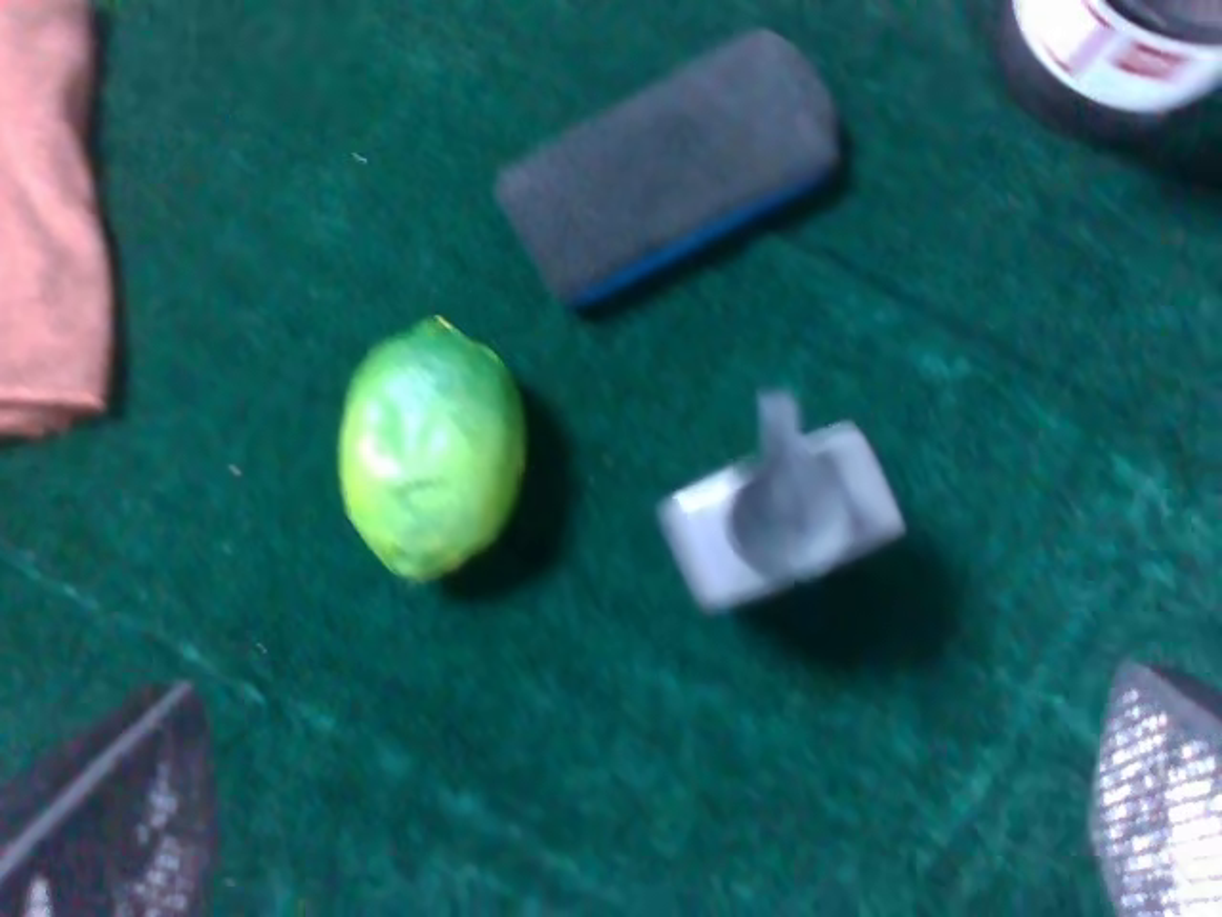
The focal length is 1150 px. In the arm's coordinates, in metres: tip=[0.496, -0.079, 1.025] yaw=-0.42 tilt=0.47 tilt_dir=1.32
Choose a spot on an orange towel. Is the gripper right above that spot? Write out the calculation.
Orange towel: pixel (58, 304)
Going straight down, the gripper lands at: (688, 603)
Error right in the image ≈ -0.233 m
Error up in the image ≈ 0.114 m
Image right, in the arm's axes = (cos(yaw), sin(yaw)) = (cos(-0.42), sin(-0.42)) = (0.913, -0.408)
Image up, in the arm's axes = (-sin(yaw), cos(yaw)) = (0.408, 0.913)
Move = error right · image right + error up · image up = -0.233 · (0.913, -0.408) + 0.114 · (0.408, 0.913) = (-0.166, 0.199) m
Goal = tip + move = (0.496, -0.079) + (-0.166, 0.199) = (0.330, 0.120) m
Distance to move = √((-0.166)² + 0.199²) = 0.259 m
Lined up (within 0.02 m)? 0.259 ≥ 0.02, so no
